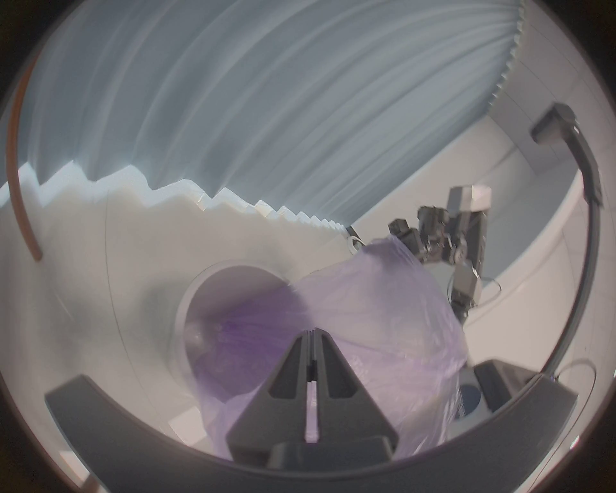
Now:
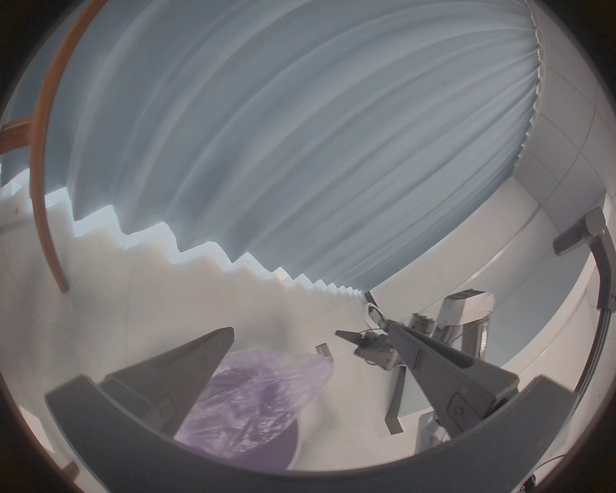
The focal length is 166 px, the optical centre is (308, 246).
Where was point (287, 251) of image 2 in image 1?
[267, 178]
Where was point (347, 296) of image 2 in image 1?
[331, 230]
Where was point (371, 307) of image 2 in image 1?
[354, 240]
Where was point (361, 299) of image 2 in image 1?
[344, 233]
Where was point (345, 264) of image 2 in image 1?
[326, 193]
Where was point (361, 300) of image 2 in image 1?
[344, 235]
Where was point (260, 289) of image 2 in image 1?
[244, 223]
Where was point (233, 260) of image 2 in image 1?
[211, 195]
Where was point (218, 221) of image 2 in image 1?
[189, 151]
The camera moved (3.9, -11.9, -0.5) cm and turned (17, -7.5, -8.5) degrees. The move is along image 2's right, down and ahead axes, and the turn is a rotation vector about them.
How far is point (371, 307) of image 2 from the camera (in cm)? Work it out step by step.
In image 1: (354, 240)
Lens distortion: small
Corrected for the turn = (354, 240) rotated by (-17, 7.5, 8.5) degrees = (378, 300)
Parallax in x = 378 − 371 = 7 px, too small to triangulate
Depth by eye ≈ 174.5 cm
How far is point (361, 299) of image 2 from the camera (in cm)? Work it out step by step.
In image 1: (344, 233)
Lens distortion: small
Corrected for the turn = (344, 233) rotated by (-17, 7.5, 8.5) degrees = (367, 291)
Parallax in y = 291 − 299 = -8 px, too small to triangulate
Depth by eye ≈ 182.1 cm
